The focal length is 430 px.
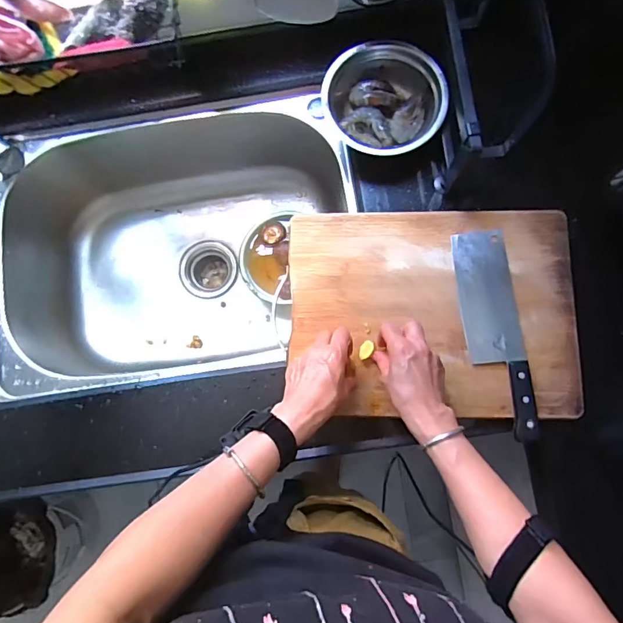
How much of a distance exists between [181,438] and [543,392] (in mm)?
474

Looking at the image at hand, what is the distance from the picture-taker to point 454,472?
1.364 ft

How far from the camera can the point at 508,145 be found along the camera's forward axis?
1.743 feet

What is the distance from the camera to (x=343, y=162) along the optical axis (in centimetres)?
63.3

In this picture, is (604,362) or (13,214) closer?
(604,362)

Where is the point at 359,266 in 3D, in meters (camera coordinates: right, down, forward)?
(0.064, -0.060, 0.578)

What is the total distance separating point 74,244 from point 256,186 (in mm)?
353

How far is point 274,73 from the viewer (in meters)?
0.656

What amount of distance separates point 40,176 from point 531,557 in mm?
836

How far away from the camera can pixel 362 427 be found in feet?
3.672

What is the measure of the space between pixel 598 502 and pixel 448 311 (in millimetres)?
294

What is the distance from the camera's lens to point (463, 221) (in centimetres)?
57.5

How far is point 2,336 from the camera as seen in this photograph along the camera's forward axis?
2.072ft

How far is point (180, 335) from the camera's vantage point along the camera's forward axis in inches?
31.78

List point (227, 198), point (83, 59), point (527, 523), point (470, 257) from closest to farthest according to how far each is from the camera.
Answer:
point (527, 523)
point (83, 59)
point (470, 257)
point (227, 198)

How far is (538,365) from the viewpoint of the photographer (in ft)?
1.769

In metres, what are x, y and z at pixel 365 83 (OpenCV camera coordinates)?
(0.078, -0.329, 0.619)

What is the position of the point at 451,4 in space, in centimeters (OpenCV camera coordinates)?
(16.7, -36.5, 51.2)

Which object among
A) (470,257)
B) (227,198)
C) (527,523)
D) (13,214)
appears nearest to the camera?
(527,523)

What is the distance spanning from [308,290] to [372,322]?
9.6cm

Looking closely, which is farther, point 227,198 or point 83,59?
point 227,198

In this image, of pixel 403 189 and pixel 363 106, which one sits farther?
pixel 403 189

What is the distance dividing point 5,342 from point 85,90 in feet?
1.274
